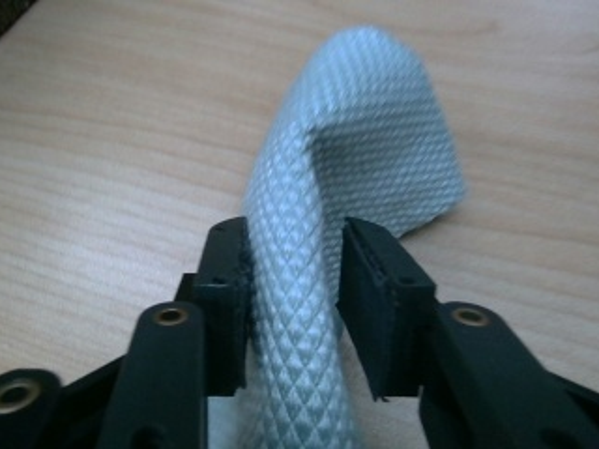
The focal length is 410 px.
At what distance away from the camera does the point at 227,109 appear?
16.9cm

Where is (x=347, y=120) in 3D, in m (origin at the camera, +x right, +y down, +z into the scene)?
(0.011, -0.023, 0.093)

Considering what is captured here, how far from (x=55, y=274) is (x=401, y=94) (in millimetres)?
126

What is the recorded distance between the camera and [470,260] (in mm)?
141

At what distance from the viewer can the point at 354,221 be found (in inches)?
3.83

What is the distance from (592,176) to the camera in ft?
0.513

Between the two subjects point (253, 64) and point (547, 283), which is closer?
point (547, 283)

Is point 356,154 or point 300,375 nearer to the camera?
point 300,375

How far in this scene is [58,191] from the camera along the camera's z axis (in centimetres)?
15.1

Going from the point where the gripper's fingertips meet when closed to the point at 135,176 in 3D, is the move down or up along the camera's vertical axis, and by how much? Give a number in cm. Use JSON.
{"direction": "up", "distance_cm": 2.5}

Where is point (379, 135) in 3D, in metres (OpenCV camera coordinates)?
(0.019, -0.021, 0.100)

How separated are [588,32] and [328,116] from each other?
16.4 cm

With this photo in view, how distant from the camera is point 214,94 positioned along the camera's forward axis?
17.3 centimetres

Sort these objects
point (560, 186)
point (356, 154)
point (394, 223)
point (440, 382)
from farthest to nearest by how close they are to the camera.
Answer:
1. point (560, 186)
2. point (394, 223)
3. point (356, 154)
4. point (440, 382)

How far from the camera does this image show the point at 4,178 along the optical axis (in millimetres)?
153

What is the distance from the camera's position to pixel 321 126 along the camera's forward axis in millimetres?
91

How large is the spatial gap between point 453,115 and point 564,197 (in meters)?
0.049

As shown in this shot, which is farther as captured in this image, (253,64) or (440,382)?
(253,64)

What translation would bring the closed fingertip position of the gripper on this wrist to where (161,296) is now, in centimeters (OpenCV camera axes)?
(-4.4, 1.8, 2.1)

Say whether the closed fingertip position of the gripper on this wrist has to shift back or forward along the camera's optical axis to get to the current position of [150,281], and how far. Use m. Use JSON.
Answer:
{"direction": "forward", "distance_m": 0.023}

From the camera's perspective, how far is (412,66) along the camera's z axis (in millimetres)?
102

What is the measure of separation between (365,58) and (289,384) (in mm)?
74

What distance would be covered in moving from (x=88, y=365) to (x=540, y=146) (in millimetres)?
178

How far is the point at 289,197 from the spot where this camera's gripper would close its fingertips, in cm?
2.7

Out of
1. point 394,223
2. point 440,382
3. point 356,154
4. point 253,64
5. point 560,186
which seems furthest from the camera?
point 253,64

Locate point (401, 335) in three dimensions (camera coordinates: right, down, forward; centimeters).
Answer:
(1.8, 1.9, 7.3)

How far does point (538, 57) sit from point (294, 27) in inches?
4.16
